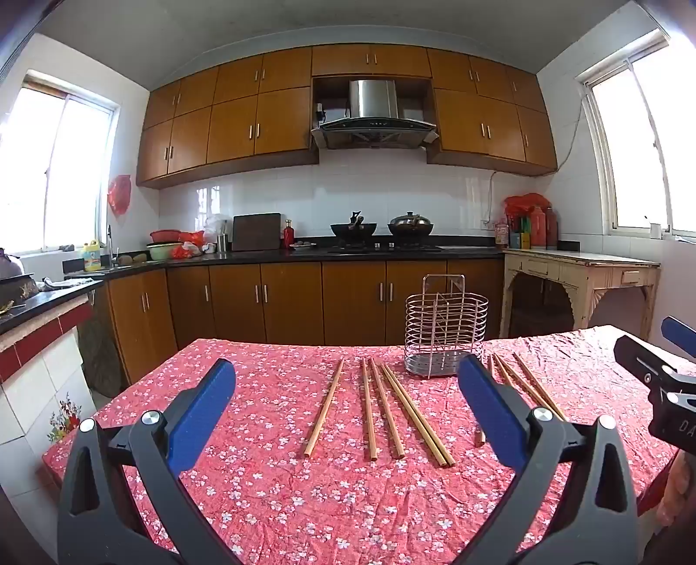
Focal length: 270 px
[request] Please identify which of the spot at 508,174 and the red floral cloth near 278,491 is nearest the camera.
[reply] the red floral cloth near 278,491
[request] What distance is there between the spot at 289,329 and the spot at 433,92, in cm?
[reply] roughly 196.7 cm
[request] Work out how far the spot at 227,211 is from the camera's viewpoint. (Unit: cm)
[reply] roughly 210.2 cm
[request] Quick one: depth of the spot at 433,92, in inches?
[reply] roughly 60.5 in
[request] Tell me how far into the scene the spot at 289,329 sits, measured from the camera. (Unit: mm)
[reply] roughly 1638 mm
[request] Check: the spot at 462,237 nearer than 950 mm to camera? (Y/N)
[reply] N
